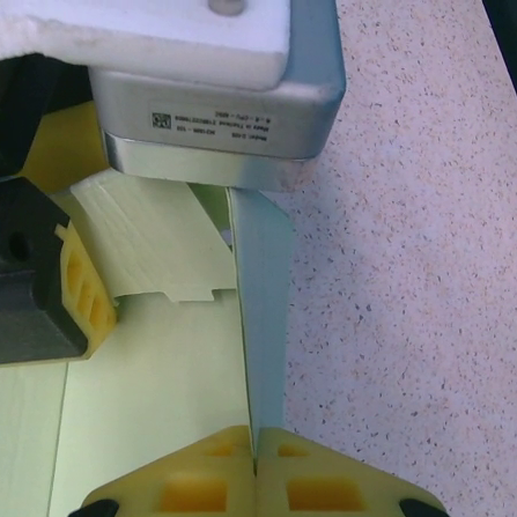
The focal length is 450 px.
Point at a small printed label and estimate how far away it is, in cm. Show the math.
Position in the image: (223, 124)
Edge pixels: (150, 114), (270, 131)
Size in pixels = √((270 - 150)² + (131 - 114)²) = 121 px
Physical size ≈ 2.0 cm
Distance = focal length × physical size / size in pixels = 450 × 2.0 / 121 = 7.4 cm
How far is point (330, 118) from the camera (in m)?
0.075
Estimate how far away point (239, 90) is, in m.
0.068
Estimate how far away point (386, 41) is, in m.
0.318
